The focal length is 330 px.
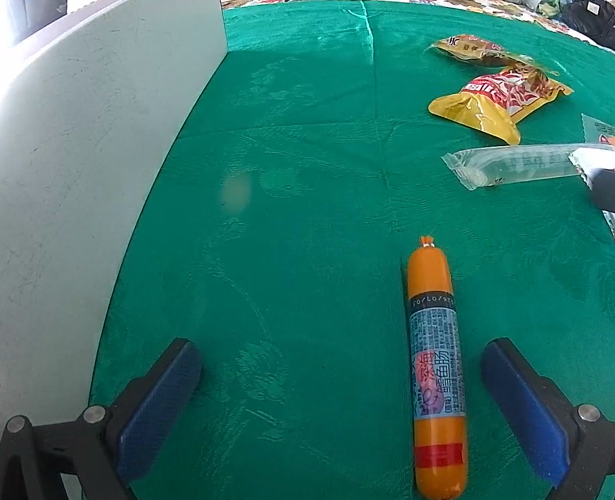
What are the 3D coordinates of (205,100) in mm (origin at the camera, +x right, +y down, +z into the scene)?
(-80, -112, 226)

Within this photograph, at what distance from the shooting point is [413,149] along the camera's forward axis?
0.564 ft

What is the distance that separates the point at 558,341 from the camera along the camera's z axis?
102 millimetres

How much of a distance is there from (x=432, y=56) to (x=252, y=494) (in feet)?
1.095

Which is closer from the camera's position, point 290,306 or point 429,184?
point 290,306

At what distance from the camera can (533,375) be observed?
7.5 centimetres

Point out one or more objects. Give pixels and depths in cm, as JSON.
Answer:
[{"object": "green cloth", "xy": [313, 177], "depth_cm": 16.4}]

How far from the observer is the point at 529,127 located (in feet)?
0.601

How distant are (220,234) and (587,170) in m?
0.197

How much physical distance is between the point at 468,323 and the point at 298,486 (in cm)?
8.5

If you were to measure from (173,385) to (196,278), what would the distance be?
54 millimetres

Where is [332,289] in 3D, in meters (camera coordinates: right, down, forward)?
(0.009, 0.015, 0.127)

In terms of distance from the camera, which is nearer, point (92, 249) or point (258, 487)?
point (258, 487)

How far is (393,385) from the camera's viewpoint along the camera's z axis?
0.103 metres

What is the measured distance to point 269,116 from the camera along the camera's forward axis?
202 mm

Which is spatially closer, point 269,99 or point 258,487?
point 258,487

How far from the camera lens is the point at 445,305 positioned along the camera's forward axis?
0.340ft

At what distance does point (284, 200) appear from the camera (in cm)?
15.6
